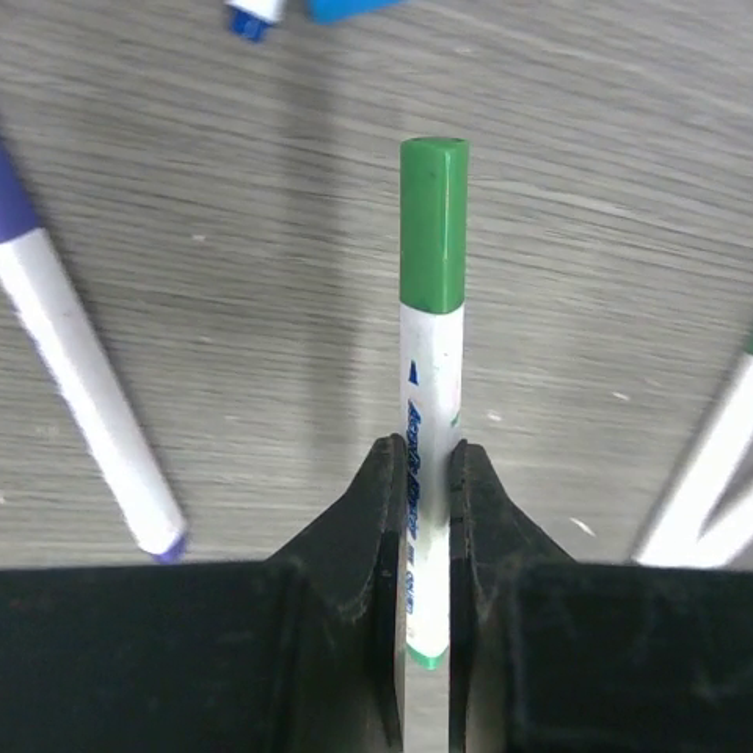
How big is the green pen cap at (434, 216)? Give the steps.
True size ≈ 3.0 cm
Opposite edges: (434, 138), (434, 312)
Size in pixels = 312 - 138 = 174 px
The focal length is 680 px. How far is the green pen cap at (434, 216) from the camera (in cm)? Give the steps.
Distance from the camera = focal length × true size / size in pixels = 680 × 3.0 / 174 = 11.7 cm
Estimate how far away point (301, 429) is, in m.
0.192
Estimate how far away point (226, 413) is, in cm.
18.3
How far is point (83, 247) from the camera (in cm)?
15.5
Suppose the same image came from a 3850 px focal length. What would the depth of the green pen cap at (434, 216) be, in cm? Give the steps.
Distance from the camera = focal length × true size / size in pixels = 3850 × 3.0 / 174 = 66.4 cm
